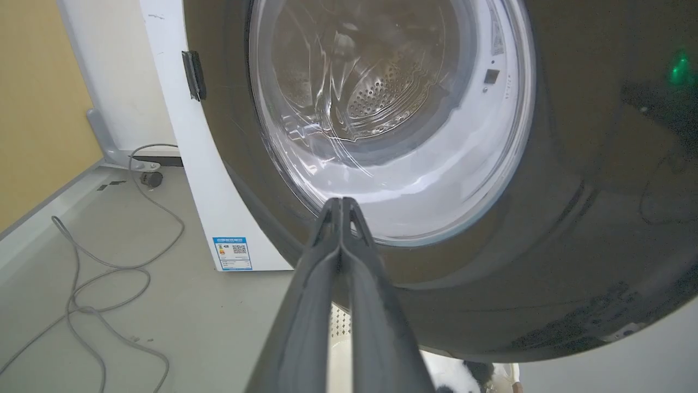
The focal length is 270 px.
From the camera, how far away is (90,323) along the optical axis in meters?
0.534

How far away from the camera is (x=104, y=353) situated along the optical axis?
49.0cm

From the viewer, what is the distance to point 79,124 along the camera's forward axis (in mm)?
813

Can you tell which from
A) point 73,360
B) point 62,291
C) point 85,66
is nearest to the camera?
point 73,360

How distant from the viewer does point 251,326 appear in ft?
1.811

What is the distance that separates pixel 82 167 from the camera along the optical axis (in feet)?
2.744

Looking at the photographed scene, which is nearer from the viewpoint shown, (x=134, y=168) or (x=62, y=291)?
(x=62, y=291)

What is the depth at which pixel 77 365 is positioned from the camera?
0.467 meters

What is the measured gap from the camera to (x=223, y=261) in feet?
1.982

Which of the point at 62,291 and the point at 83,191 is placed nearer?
the point at 62,291

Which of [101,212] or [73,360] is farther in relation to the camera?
[101,212]

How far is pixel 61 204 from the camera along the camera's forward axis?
2.613 feet

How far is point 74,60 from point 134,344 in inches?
34.22

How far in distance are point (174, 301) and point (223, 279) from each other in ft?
0.355

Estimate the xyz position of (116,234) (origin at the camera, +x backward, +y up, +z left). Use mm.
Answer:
(-746, -128, 659)

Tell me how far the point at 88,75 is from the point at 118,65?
4.37 inches

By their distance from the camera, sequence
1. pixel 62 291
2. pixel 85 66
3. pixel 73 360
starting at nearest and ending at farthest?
pixel 73 360 → pixel 62 291 → pixel 85 66

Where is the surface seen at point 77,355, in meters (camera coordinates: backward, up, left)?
(-0.481, -0.321, 0.519)

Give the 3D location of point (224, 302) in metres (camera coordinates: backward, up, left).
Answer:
(-0.594, -0.254, 0.271)

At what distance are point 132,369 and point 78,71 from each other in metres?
0.897

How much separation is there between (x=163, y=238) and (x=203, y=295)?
251mm

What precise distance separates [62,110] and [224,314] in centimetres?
79.3

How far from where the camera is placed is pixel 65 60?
742 mm
